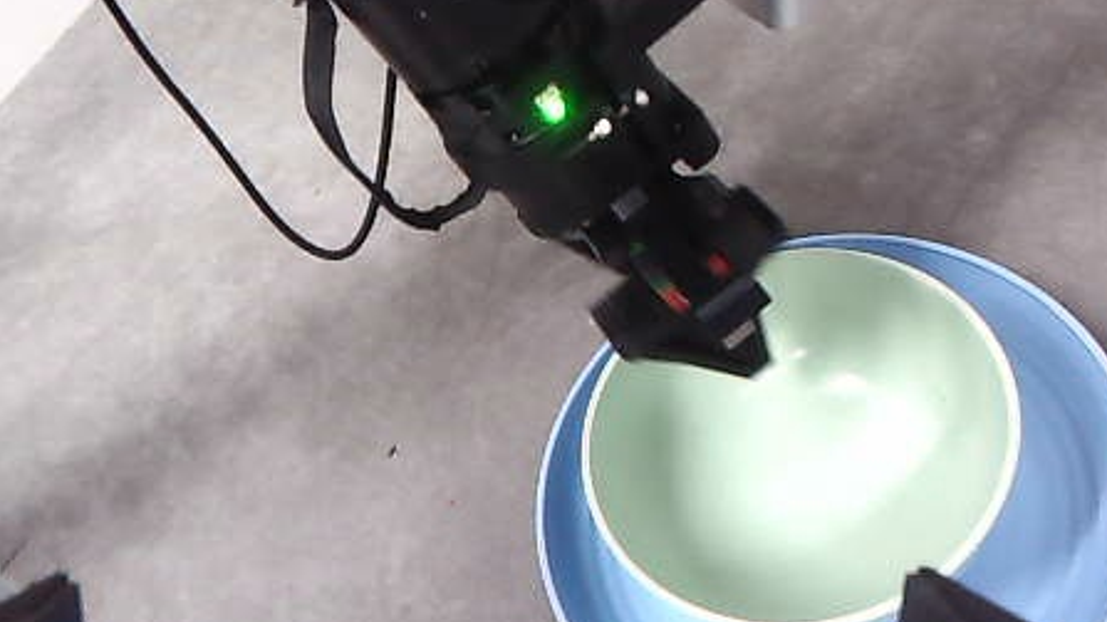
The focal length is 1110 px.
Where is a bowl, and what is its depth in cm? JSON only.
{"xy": [808, 429], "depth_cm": 40.6}
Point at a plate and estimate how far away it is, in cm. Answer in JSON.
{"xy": [1076, 566], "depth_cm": 34.5}
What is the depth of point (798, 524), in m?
0.39
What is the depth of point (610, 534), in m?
0.36
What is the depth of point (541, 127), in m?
0.29
